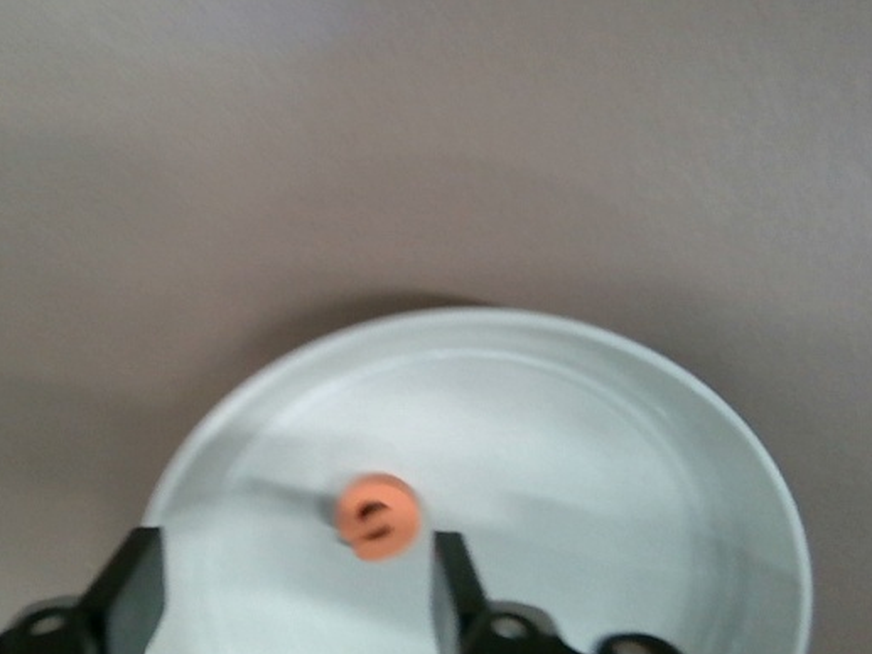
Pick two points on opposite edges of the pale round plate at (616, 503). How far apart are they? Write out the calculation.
True size ~ 18.4 cm
Edges: (145, 517), (798, 517)
Size in pixels = 798 - 145 = 653 px
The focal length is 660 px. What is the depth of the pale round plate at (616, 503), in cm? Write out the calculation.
Depth = focal length * true size / size in pixels = 660 * 18.4 / 653 = 18.6 cm
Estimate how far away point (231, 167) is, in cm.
18.8
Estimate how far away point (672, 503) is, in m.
0.198
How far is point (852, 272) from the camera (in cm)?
18.8
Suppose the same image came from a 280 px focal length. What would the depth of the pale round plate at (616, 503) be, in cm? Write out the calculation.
Depth = focal length * true size / size in pixels = 280 * 18.4 / 653 = 7.9 cm
